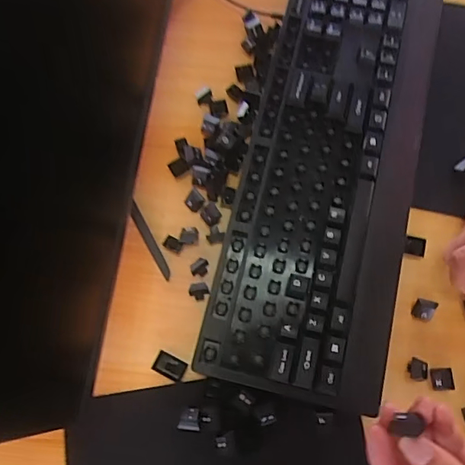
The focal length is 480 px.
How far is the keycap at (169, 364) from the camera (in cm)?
40.5
